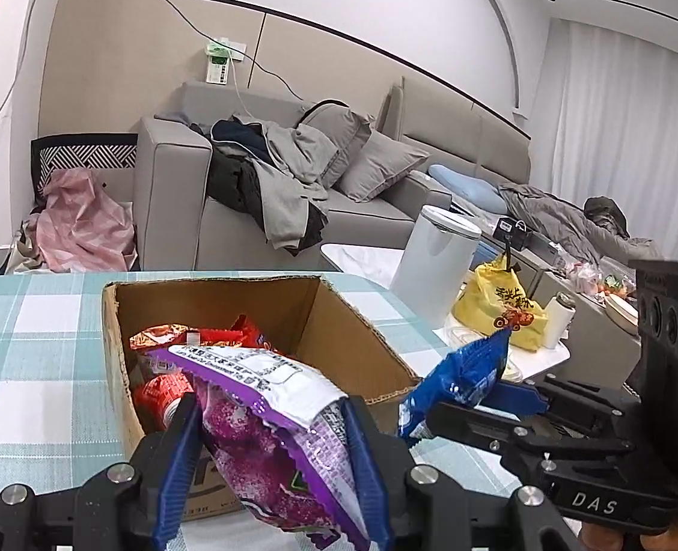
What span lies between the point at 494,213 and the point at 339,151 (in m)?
1.168

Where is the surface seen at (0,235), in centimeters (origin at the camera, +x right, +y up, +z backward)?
(-121.0, 18.2, -92.4)

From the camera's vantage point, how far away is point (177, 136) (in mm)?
1085

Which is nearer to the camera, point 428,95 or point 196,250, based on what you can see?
point 196,250

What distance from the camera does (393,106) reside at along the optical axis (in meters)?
2.086

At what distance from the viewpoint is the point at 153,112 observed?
1.476 meters

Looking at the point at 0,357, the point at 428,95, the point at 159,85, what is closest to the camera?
the point at 0,357

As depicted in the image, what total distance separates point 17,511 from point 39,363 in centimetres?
30.4

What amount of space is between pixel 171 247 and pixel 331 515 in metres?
1.199

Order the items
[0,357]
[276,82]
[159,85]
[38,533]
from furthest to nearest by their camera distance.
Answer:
[276,82] → [159,85] → [0,357] → [38,533]

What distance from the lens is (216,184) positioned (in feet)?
3.639

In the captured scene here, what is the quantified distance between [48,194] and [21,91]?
574 mm

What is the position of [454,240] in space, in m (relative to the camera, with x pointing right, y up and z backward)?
(0.219, 0.068, -0.678)

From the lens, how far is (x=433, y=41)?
6.827ft

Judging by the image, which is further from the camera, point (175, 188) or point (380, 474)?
point (175, 188)

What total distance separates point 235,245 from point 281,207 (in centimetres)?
20.5

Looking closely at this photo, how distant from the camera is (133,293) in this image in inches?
9.91

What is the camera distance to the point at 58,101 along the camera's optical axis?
1.188 m

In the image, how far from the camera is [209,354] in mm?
104

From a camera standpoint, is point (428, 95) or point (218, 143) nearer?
point (218, 143)

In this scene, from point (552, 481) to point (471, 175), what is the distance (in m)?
2.787

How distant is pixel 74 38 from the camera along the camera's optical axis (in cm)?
108.4

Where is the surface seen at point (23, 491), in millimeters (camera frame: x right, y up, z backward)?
(-66, -47, -47)
